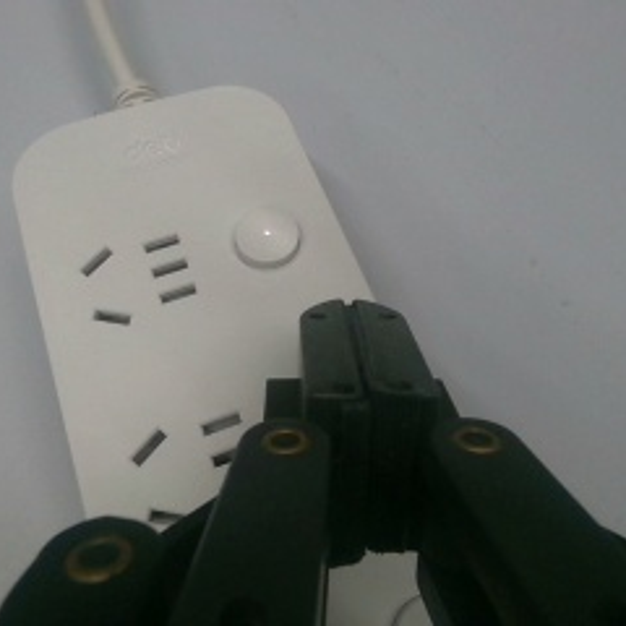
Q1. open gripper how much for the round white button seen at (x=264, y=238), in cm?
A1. 1.4 cm

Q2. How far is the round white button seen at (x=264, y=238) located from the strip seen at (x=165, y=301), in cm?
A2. 2.5 cm

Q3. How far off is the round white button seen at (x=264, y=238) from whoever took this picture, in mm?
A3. 123 mm

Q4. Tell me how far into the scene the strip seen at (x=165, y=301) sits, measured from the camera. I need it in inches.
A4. 4.6 in

